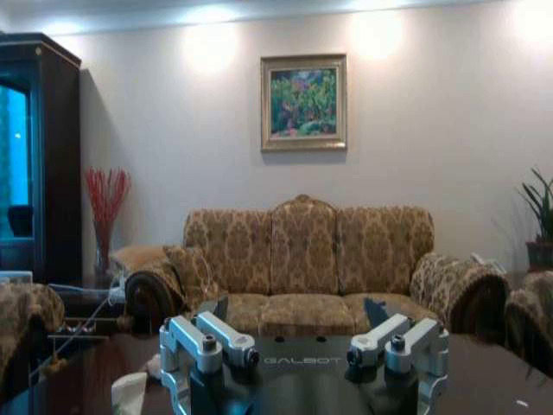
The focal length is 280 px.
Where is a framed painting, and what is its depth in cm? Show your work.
Position in the image: (304, 102)
Opposite edges: (260, 103), (346, 101)
Size in pixels = √((346 − 260)² + (103 − 101)²) = 86 px
Real size ≈ 78.7 cm
Distance = focal length × real size ÷ size in pixels = 280 × 78.7 ÷ 86 = 256.2 cm
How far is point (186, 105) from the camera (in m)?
2.68
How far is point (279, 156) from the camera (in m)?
2.61
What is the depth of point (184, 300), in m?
1.82
